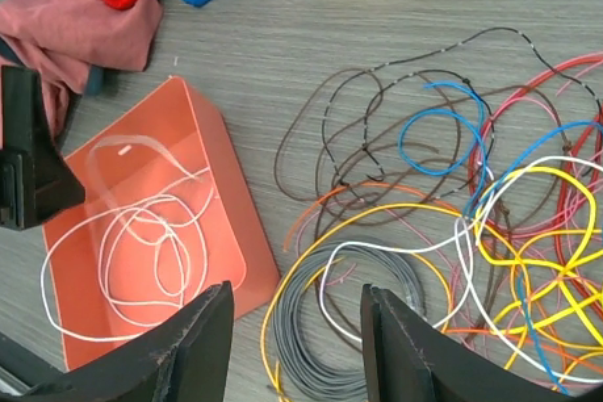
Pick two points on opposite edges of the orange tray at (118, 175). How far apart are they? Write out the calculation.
Physical span: about 19.3 cm
Opposite edges: (47, 247), (246, 183)
Span in the image = sqrt((246 - 47)^2 + (247 - 183)^2) = 209 px
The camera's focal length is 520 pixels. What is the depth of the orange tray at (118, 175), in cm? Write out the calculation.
Depth = focal length * physical span / span in the image = 520 * 19.3 / 209 = 48.0 cm
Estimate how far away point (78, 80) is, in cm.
52.8
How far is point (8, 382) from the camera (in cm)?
52.2
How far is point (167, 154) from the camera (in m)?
0.502
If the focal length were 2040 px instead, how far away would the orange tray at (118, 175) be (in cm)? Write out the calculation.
Depth = focal length * physical span / span in the image = 2040 * 19.3 / 209 = 188.4 cm
